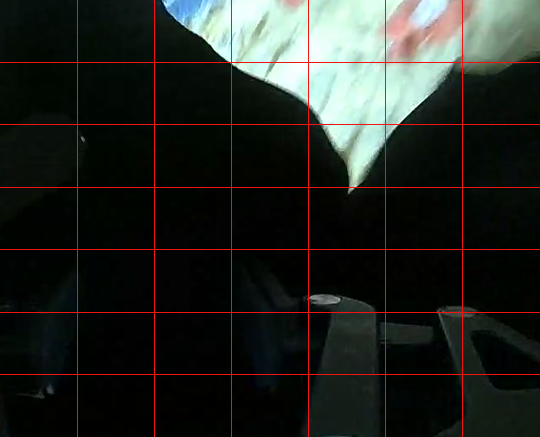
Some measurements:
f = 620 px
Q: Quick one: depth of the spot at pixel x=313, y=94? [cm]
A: 43.4 cm
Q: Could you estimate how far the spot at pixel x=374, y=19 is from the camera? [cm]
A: 41.6 cm
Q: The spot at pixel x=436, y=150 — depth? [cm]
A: 23.0 cm
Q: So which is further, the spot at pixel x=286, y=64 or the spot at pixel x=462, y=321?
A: the spot at pixel x=286, y=64
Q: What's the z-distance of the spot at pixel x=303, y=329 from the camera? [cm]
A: 9.6 cm
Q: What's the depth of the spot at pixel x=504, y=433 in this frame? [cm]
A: 6.4 cm
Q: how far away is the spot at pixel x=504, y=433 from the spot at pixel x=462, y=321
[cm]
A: 2.9 cm
